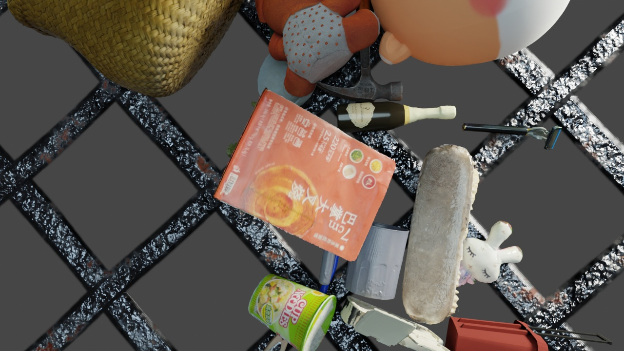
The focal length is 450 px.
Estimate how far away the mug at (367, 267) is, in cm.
67.7
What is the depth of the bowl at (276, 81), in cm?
70.5
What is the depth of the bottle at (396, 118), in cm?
70.3
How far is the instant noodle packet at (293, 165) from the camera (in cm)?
62.4
